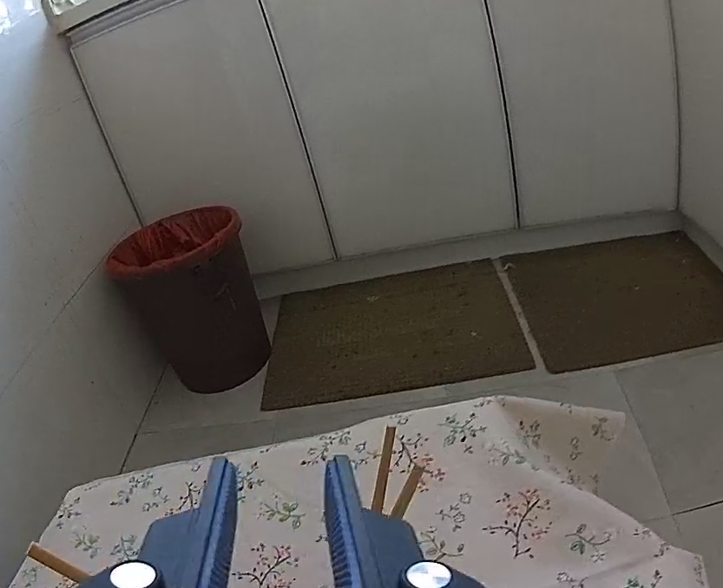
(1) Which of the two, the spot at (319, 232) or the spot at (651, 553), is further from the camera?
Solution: the spot at (319, 232)
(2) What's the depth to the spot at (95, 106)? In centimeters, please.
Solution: 95.7 centimeters
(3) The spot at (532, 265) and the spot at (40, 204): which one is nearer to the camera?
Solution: the spot at (40, 204)
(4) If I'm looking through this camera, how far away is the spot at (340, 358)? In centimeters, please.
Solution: 101.3 centimeters
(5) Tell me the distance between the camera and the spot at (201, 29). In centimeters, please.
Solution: 88.9 centimeters
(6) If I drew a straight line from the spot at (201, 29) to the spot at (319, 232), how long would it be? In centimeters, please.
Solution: 48.6 centimeters
